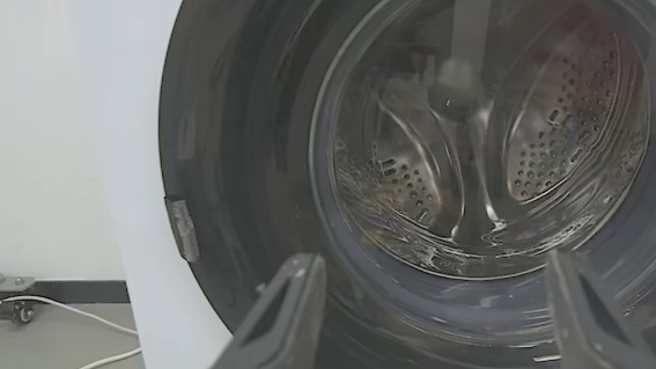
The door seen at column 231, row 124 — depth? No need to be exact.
41 centimeters

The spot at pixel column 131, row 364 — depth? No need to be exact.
103 centimeters

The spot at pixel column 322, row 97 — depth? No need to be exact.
43 centimeters

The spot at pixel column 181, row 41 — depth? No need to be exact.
40 centimeters

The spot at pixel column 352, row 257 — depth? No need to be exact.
48 centimeters

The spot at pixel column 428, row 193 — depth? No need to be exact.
49 centimeters

